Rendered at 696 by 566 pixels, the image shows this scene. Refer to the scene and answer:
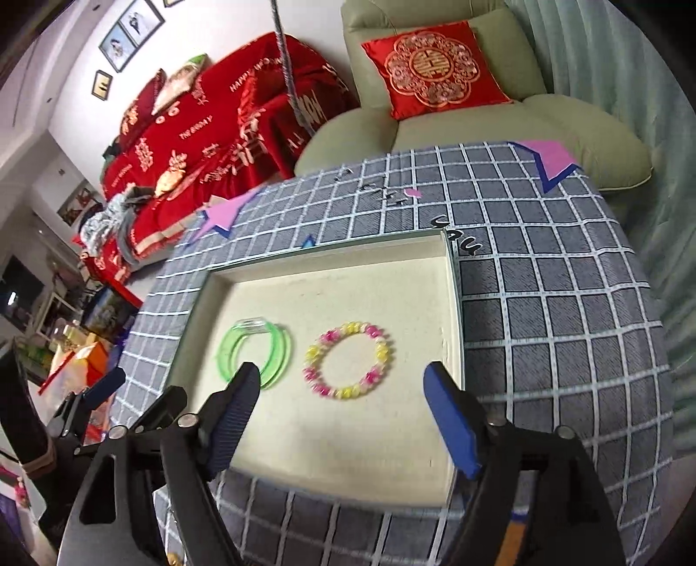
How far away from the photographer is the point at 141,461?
0.205 feet

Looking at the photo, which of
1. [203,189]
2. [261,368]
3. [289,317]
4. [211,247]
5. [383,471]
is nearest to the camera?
[383,471]

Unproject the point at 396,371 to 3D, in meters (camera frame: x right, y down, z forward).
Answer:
(0.044, 0.057, 0.200)

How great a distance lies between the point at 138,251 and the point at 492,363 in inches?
76.11

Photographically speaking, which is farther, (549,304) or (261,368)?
(261,368)

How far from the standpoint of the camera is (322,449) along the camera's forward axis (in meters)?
0.18

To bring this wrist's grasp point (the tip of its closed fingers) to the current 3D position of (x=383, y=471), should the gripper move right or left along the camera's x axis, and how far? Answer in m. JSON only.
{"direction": "right", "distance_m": 0.029}

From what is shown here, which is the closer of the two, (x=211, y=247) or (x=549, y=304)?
(x=549, y=304)

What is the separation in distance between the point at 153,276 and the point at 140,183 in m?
0.87

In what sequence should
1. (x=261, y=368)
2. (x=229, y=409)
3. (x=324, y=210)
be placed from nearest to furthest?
1. (x=229, y=409)
2. (x=261, y=368)
3. (x=324, y=210)

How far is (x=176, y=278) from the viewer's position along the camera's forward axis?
431 mm

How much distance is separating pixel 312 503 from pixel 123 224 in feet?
6.59

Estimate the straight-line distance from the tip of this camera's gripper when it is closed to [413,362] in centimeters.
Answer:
9.0

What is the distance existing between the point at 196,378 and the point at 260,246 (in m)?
0.20

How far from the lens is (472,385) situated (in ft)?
0.56

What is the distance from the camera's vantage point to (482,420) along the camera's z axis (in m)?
0.07

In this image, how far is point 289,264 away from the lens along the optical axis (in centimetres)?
29.0

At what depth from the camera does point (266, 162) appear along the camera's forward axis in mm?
816

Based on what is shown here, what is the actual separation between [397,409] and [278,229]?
0.955 feet

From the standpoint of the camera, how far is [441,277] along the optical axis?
0.753ft

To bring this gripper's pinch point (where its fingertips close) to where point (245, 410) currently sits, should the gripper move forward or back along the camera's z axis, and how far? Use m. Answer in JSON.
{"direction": "back", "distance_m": 0.034}

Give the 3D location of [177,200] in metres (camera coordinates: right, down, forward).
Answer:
(-0.815, -0.485, 1.097)

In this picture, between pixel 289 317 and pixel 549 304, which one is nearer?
pixel 549 304

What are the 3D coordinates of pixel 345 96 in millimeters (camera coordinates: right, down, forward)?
(23, -1045, 1100)

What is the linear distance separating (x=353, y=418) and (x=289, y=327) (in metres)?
0.11

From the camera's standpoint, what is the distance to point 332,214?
0.34 m

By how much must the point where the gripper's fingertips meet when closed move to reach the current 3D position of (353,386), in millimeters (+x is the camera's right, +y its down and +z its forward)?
(9, 33, 73)
